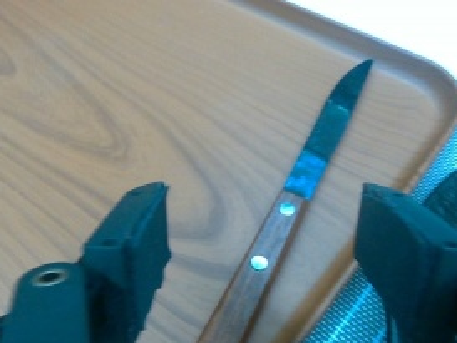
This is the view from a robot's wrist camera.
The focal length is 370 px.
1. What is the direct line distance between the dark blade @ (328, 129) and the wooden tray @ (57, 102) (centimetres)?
approximately 15.2 centimetres
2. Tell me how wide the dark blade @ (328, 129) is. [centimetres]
approximately 1.4 centimetres
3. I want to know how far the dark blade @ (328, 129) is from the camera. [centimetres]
approximately 18.2 centimetres
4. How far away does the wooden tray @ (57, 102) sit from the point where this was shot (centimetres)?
approximately 20.7 centimetres
